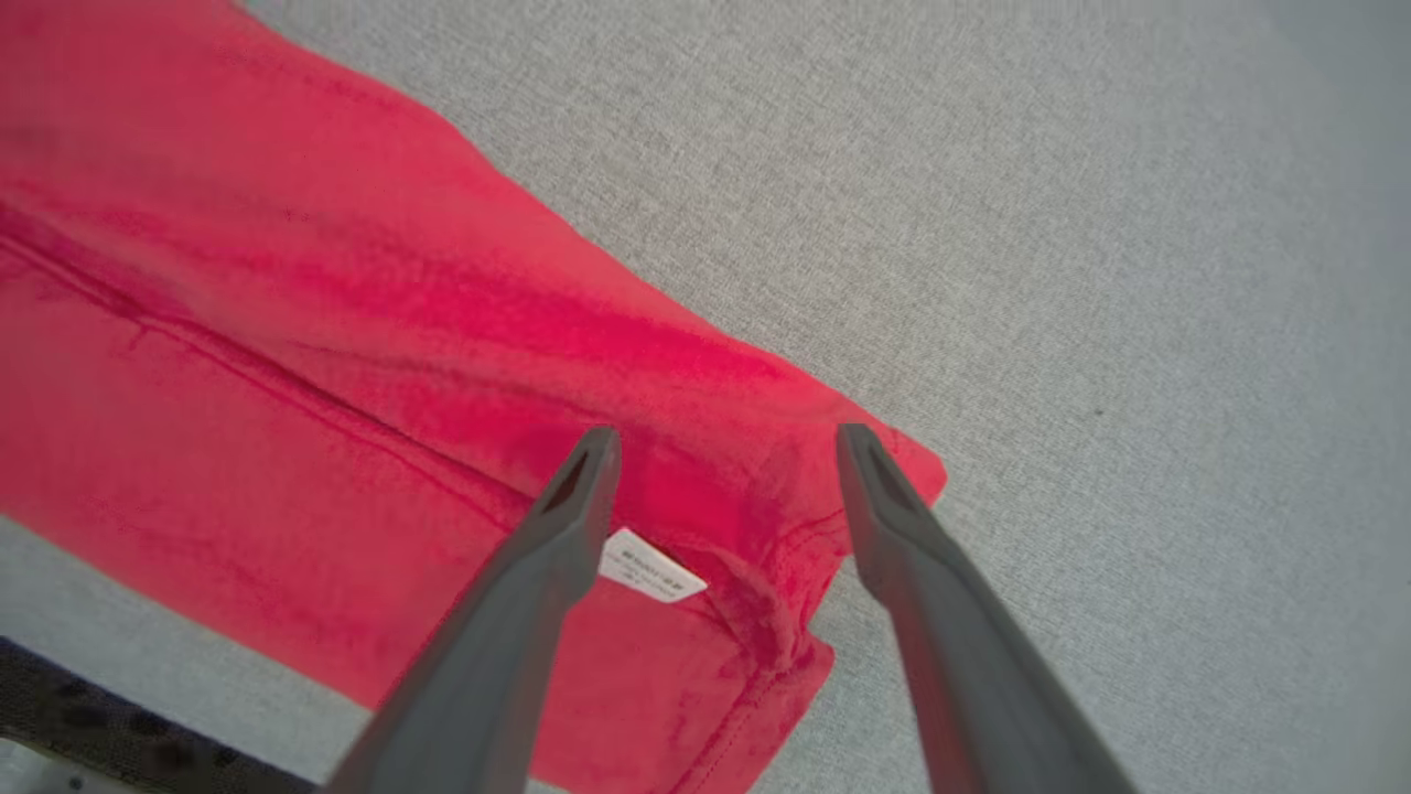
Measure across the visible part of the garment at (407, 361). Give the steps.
Real size ≈ 14.4 cm
Endpoints: (251, 646), (508, 179)
Size in the image = √((508 - 251)² + (646 - 179)²) = 533 px
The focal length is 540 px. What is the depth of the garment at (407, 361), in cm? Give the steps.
Depth = focal length × real size / size in the image = 540 × 14.4 / 533 = 14.6 cm
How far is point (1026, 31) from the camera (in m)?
0.20
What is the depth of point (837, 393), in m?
0.17
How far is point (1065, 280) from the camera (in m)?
0.20
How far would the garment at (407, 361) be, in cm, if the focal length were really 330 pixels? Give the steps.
Depth = focal length × real size / size in the image = 330 × 14.4 / 533 = 8.9 cm
